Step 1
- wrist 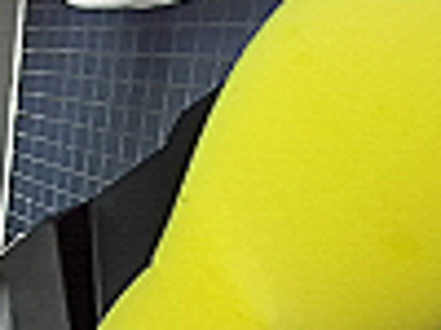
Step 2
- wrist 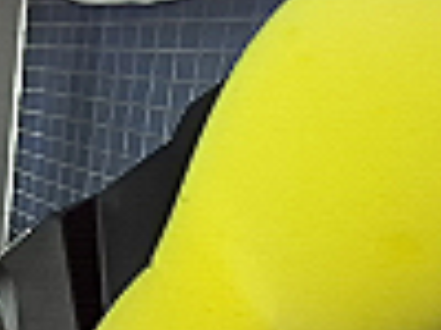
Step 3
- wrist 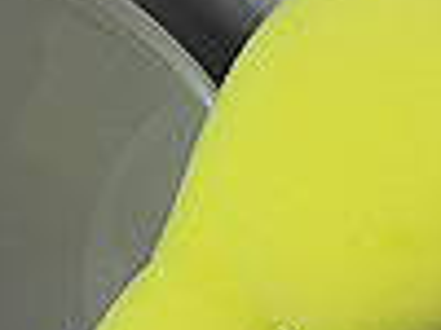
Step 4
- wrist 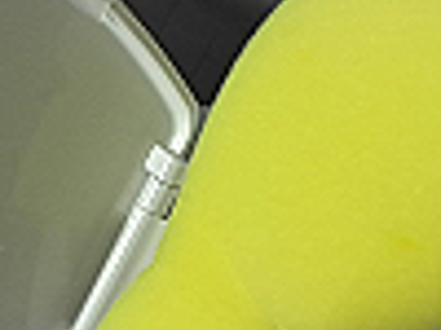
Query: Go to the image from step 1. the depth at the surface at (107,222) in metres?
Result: roughly 0.463 m
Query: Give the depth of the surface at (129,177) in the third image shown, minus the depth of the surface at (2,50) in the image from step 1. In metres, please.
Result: -0.596 m
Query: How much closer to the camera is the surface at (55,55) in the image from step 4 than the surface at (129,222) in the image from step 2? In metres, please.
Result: 0.206 m
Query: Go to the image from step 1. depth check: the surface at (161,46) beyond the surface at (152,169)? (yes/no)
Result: yes
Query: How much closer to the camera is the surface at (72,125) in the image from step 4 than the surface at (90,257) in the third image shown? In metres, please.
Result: 0.131 m
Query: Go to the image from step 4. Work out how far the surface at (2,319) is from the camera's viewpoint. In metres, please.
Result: roughly 0.268 m
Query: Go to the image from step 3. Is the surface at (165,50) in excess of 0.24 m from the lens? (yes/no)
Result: yes
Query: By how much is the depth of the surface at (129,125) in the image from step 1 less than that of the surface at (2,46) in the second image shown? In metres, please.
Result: 0.201 m
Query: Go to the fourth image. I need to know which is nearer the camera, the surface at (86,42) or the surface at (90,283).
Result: the surface at (86,42)
